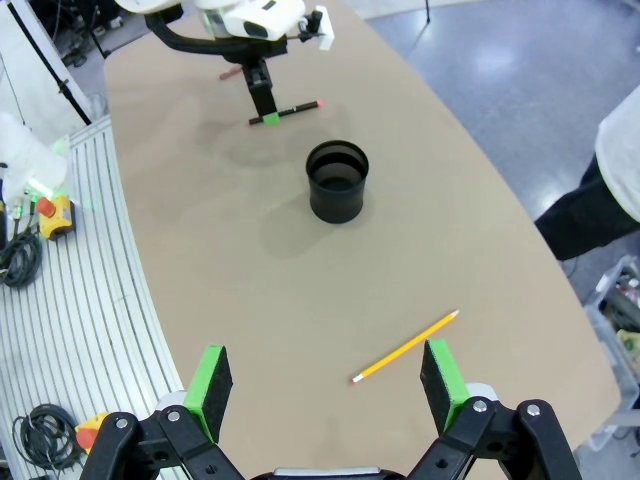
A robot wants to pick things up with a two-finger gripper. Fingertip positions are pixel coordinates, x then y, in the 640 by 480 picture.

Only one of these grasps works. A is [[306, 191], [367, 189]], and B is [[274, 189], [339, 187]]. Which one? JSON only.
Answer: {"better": "A", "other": "slips"}

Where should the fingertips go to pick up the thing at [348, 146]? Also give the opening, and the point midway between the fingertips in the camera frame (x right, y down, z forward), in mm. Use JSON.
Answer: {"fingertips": [[306, 191], [367, 192]], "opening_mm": 90, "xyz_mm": [24, -87, 534]}

